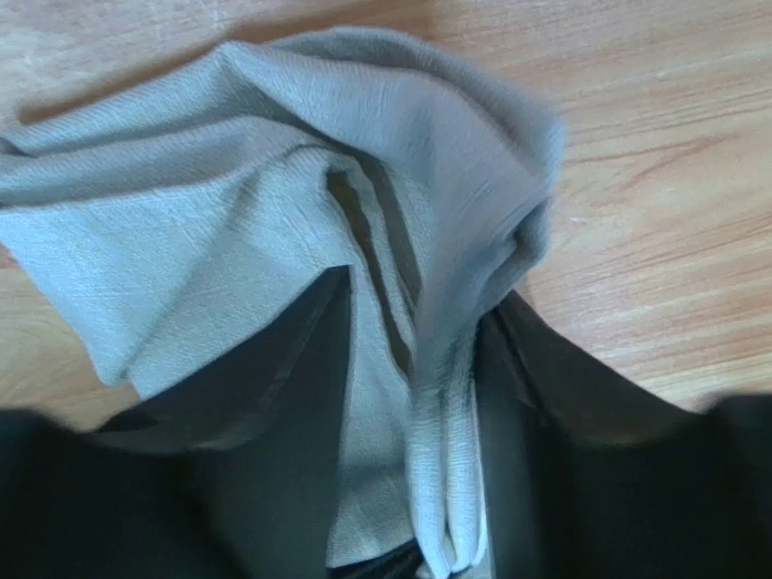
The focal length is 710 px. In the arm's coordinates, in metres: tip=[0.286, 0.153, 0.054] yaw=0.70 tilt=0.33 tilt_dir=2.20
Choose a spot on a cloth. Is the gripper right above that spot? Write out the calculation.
Cloth: at (326, 148)
Going straight down, the gripper lands at: (408, 212)
Error right in the image ≈ -0.019 m
Error up in the image ≈ 0.016 m
Image right, in the arm's axes = (cos(yaw), sin(yaw)) = (cos(0.70), sin(0.70)) = (0.765, 0.644)
Image up, in the arm's axes = (-sin(yaw), cos(yaw)) = (-0.644, 0.765)
Move = error right × image right + error up × image up = -0.019 × (0.765, 0.644) + 0.016 × (-0.644, 0.765) = (-0.025, 0.000) m
Goal = tip + move = (0.286, 0.153) + (-0.025, 0.000) = (0.261, 0.153) m
Distance to move = √((-0.025)² + 0.000²) = 0.025 m
Lined up (within 0.02 m)? 0.025 ≥ 0.02, so no
